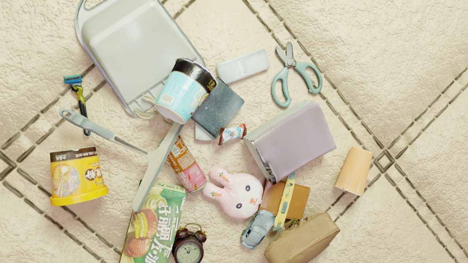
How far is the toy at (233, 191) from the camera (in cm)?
86.7
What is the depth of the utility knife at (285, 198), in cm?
89.1
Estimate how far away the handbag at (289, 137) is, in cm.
85.7
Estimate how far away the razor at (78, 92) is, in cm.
77.1
